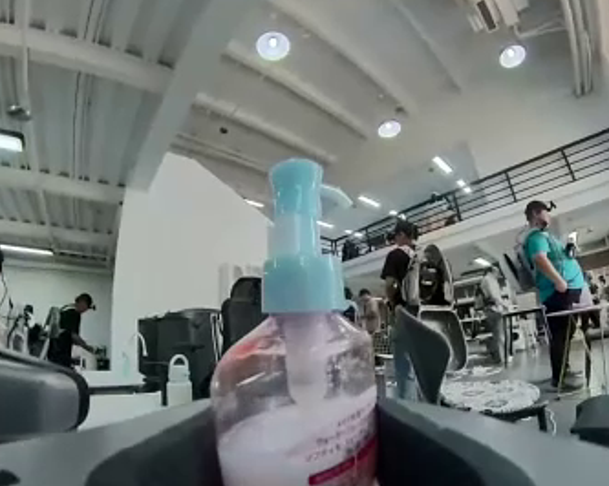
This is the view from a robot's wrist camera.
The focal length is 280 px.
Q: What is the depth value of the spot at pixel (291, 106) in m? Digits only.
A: 6.28
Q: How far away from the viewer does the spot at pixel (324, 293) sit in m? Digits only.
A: 0.08
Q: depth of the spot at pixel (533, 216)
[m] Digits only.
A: 2.04
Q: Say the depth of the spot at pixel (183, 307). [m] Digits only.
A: 3.10
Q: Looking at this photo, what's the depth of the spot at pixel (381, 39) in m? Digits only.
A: 4.67
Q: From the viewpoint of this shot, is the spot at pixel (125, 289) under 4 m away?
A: Yep.
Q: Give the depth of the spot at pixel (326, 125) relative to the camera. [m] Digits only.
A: 6.95
